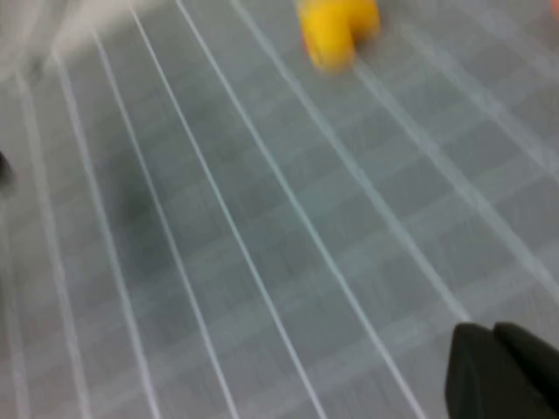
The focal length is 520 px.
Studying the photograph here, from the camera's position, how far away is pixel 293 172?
0.310 metres

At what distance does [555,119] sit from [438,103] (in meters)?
0.059

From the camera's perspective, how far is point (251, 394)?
26.4 centimetres

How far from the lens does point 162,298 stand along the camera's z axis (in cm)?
30.9

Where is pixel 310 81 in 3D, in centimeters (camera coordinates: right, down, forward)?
(2.4, -8.7, 34.0)

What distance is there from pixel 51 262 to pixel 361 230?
0.694 feet

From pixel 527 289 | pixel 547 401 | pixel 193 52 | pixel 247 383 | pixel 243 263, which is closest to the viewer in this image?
pixel 547 401

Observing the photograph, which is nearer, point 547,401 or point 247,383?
point 547,401

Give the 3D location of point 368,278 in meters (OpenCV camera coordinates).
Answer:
(0.048, 0.031, 0.262)

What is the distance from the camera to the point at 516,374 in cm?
9.1

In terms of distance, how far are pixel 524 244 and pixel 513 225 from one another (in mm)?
11

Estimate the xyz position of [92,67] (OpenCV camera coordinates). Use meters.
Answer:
(-0.149, -0.123, 0.436)

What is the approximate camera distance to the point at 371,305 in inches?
10.04

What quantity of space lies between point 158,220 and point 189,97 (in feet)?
0.324

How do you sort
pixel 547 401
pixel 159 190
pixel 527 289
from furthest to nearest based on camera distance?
pixel 159 190
pixel 527 289
pixel 547 401

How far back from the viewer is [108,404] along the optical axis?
29.4cm

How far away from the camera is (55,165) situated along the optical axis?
40.0cm

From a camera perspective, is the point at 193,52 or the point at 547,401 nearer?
the point at 547,401

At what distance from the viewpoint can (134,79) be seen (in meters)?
0.412

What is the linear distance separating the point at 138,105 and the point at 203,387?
0.220 meters

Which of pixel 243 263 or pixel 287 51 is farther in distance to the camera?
pixel 287 51

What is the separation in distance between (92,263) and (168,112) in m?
0.119

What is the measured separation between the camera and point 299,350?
0.853ft
